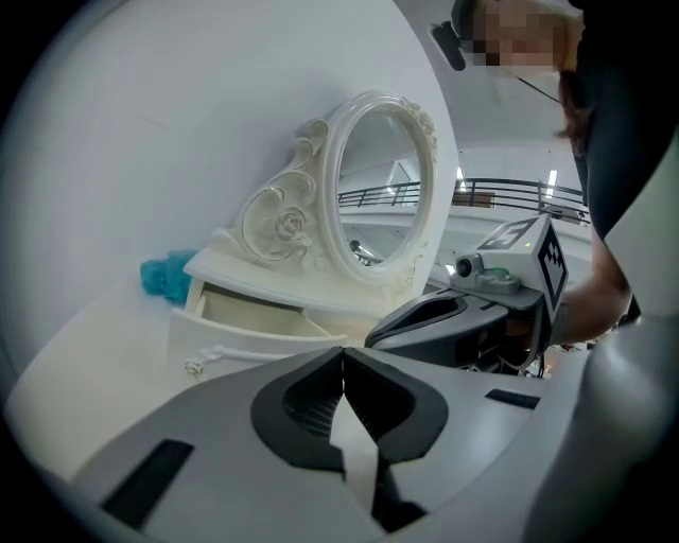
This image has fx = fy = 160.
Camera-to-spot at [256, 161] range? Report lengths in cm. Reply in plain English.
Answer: The spot at [256, 161] appears at a camera distance of 25.5 cm.
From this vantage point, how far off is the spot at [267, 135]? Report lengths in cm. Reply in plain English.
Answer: The spot at [267, 135] sits 25.0 cm from the camera.
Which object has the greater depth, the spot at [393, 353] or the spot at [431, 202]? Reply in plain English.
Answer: In terms of distance to the camera, between the spot at [393, 353] and the spot at [431, 202] the larger belongs to the spot at [431, 202].
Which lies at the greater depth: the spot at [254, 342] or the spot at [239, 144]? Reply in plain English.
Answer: Between the spot at [254, 342] and the spot at [239, 144], the one lying at greater depth is the spot at [239, 144].
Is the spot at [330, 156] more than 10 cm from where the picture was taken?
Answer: Yes
